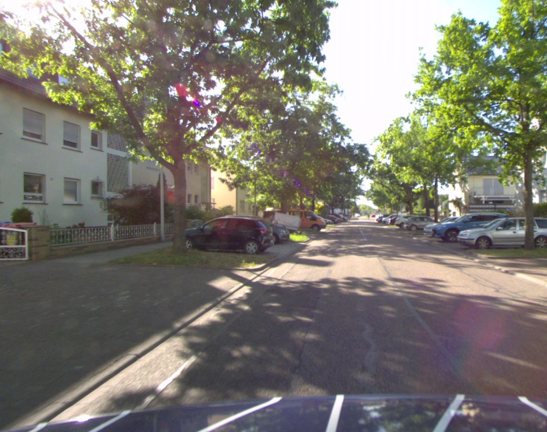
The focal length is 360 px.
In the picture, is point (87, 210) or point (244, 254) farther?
point (87, 210)

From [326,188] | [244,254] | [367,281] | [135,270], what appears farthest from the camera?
[326,188]

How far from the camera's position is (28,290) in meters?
8.55

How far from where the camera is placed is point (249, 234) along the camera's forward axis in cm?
1431

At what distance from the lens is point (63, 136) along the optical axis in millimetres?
19704

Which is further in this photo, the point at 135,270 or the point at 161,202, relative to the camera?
the point at 161,202

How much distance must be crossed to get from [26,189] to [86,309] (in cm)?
1384

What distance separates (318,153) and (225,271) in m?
23.8

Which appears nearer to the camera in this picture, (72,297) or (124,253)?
(72,297)

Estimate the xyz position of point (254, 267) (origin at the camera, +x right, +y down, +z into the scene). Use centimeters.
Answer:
(-43, 164, 1157)

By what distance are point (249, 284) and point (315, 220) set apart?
24.1 m

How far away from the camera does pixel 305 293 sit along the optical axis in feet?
25.7

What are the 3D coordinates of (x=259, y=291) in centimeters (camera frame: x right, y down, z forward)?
(-22, 172, 836)

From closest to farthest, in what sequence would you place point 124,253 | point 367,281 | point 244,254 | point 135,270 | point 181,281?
1. point 367,281
2. point 181,281
3. point 135,270
4. point 124,253
5. point 244,254

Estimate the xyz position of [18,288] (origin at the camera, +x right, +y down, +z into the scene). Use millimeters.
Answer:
(-5213, 1537, 8740)

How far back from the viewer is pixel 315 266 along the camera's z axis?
11.6 metres

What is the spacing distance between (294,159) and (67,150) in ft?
45.6

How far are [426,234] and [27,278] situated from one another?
21638mm

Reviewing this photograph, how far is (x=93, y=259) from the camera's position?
1290 centimetres

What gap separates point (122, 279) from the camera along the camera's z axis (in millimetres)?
9701

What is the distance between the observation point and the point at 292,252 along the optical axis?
54.8 feet

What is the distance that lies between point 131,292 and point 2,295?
228cm

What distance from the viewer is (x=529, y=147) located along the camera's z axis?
1210 centimetres
